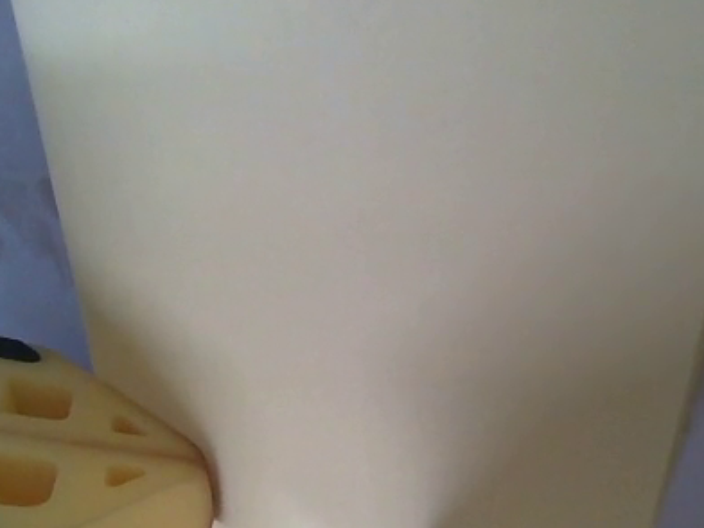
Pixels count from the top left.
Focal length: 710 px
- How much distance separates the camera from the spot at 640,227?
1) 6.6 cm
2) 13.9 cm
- 1) 6.6 cm
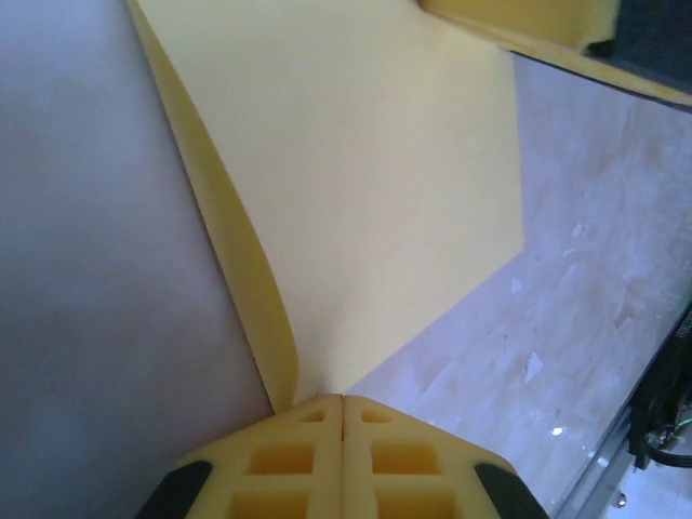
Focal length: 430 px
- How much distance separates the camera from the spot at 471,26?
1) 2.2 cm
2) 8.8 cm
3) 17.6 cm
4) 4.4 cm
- 2) 8.8 cm
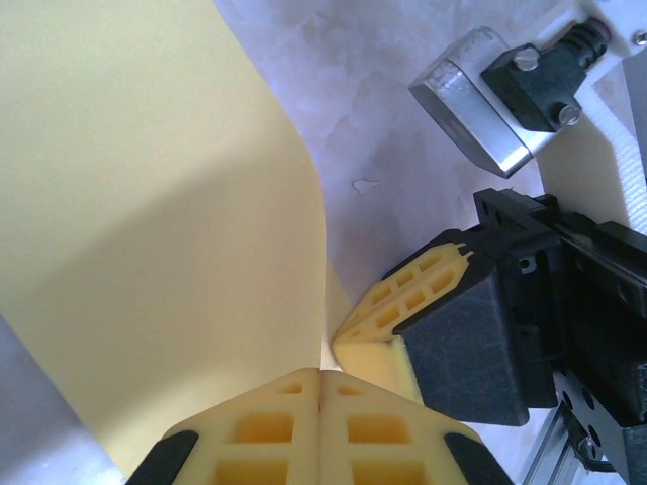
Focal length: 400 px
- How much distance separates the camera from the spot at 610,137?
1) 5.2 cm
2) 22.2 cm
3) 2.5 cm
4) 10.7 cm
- 4) 10.7 cm
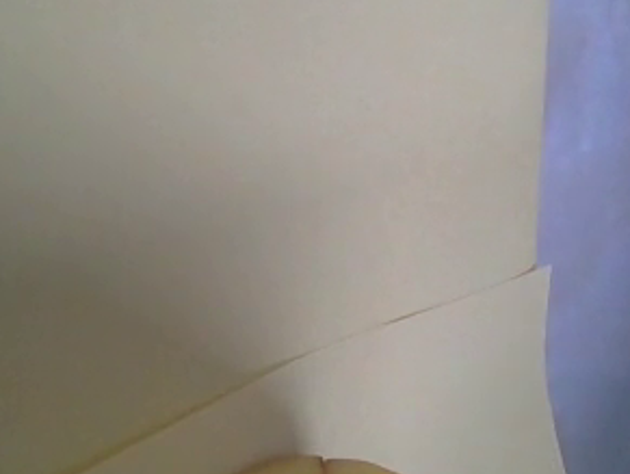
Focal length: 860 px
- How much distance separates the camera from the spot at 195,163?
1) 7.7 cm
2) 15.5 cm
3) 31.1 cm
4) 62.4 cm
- 1) 7.7 cm
